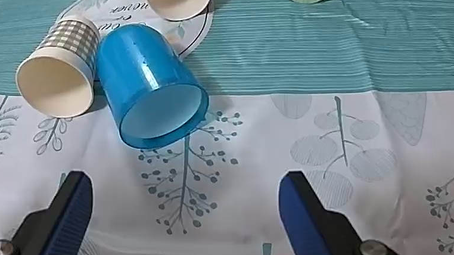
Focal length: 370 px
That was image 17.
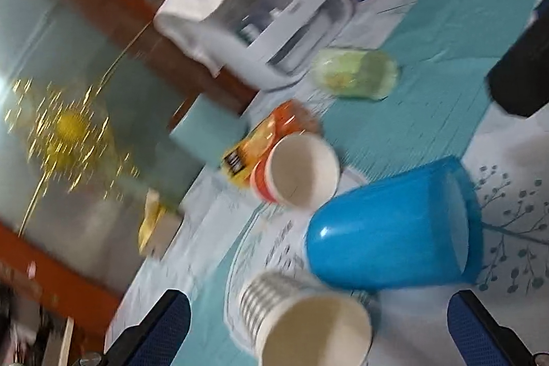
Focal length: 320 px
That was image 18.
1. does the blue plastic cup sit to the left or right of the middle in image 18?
right
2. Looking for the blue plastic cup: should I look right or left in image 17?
left
